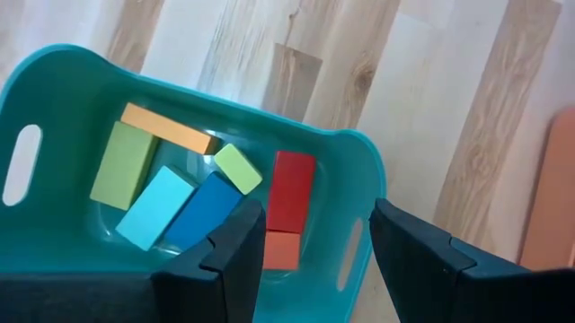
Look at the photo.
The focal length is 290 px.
depth to the orange block located at (282, 241) (cm): 21.8
depth to the light green block located at (130, 147) (cm): 21.0
depth to the teal tray located at (66, 93) (cm): 17.3
depth to the red block located at (294, 169) (cm): 21.9
the teal tray located at (66, 93) L-R distance from jaws (cm; count right as positive): -14.5
the red block located at (294, 169) lateral offset from jaws (cm; use signs: + is right): -0.8
the light green block located at (130, 147) left-right relation to gripper: left
wrist-cam vertical offset from the tool axis to the orange block located at (282, 241) (cm; count down as positive): +7.4
